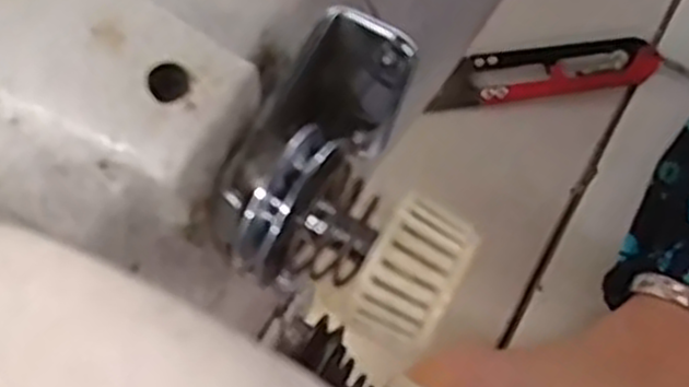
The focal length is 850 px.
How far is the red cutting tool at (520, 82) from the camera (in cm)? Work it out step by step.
Opposite edges: (441, 86), (662, 58)
Actual size across the view ≈ 8.6 cm
Size in the image = √((662 - 441)² + (86 - 58)²) = 223 px
Distance = focal length · actual size / size in the image = 850 · 8.6 / 223 = 32.8 cm
